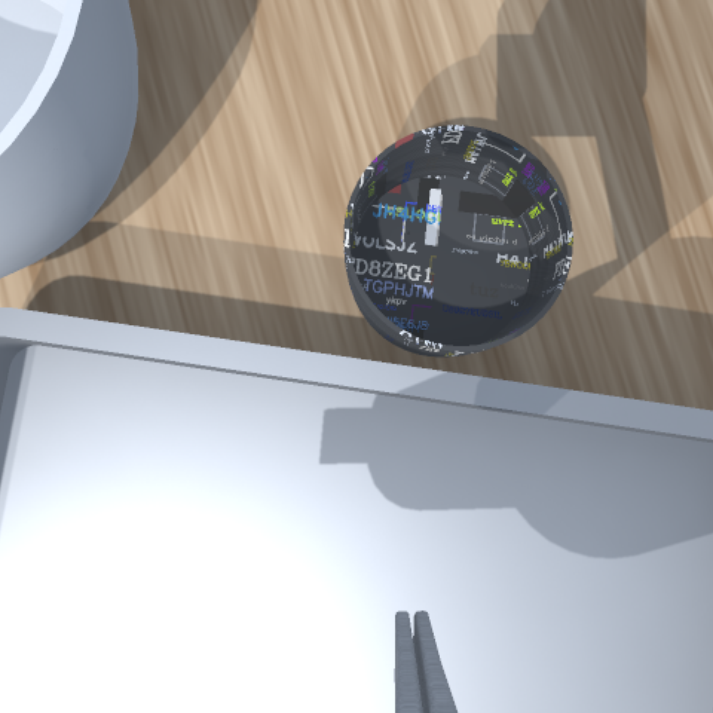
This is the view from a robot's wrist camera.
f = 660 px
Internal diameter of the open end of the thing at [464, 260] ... 5.4 cm
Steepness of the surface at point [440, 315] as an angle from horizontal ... 0 degrees
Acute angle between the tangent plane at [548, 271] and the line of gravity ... 2 degrees
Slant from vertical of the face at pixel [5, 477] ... 90 degrees
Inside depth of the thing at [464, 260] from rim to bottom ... 2.8 cm
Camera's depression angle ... 84 degrees
